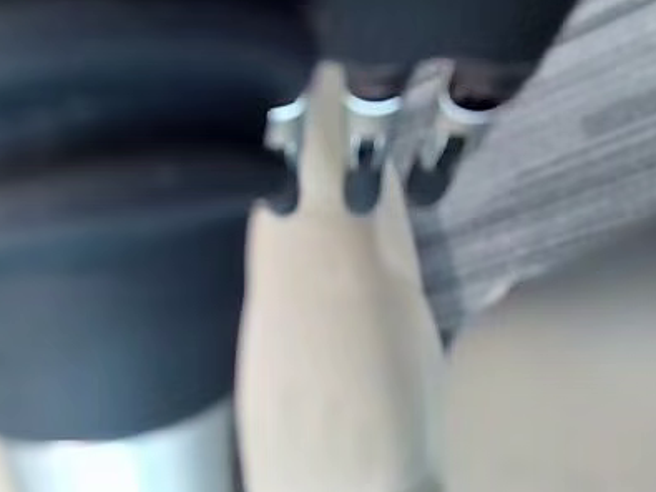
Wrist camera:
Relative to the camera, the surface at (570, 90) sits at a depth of 60.7 cm.
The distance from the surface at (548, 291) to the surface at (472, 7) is 4.8 cm.
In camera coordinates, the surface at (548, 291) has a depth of 9.2 cm.
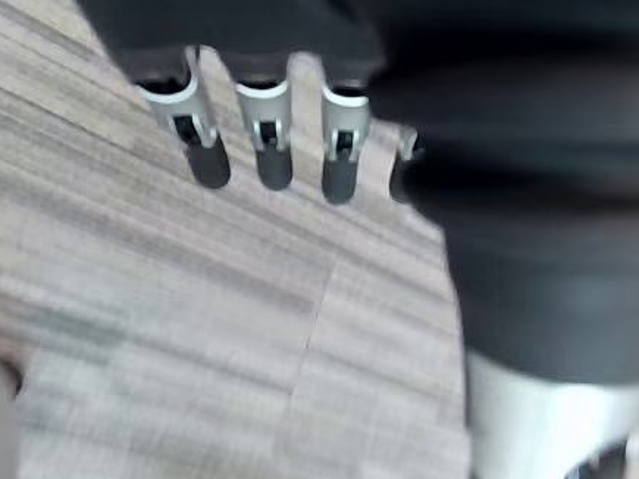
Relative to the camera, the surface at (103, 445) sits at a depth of 50.8 cm.
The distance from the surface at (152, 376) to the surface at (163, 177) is 25.6 cm.
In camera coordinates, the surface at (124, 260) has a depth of 55.4 cm.
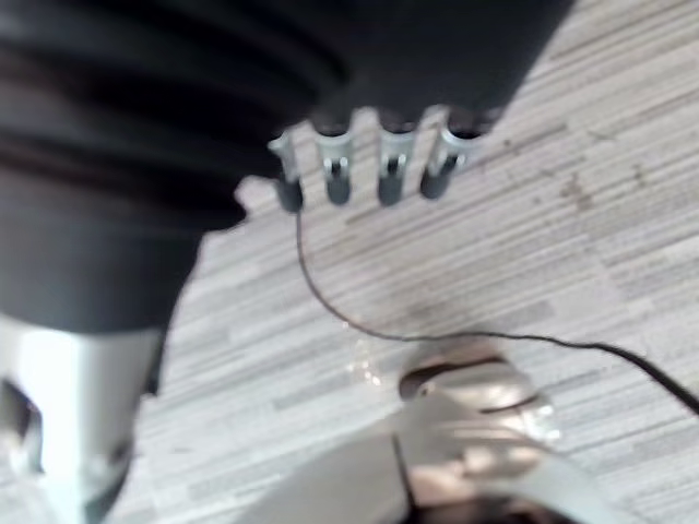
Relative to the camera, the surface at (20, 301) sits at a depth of 9.2 cm.
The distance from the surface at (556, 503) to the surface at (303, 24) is 15.2 cm.
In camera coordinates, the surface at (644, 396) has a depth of 48.7 cm.
